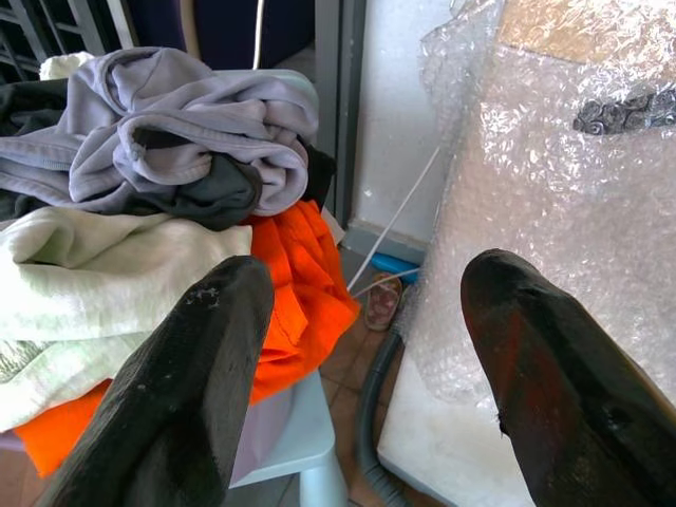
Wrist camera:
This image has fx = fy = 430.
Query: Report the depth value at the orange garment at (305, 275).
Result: 13.5 inches
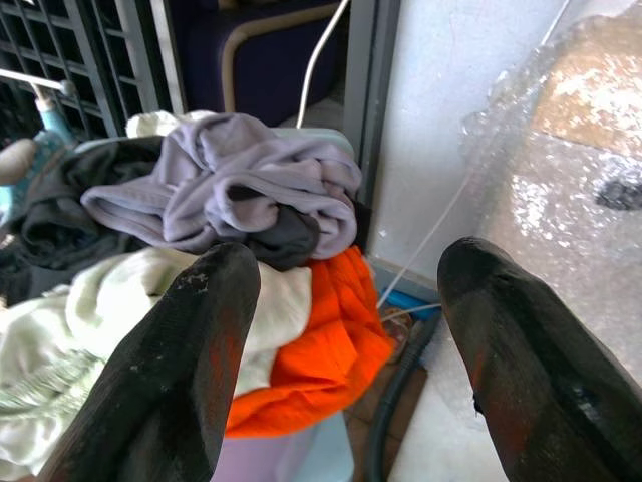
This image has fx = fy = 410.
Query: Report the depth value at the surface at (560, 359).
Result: 2.4 inches
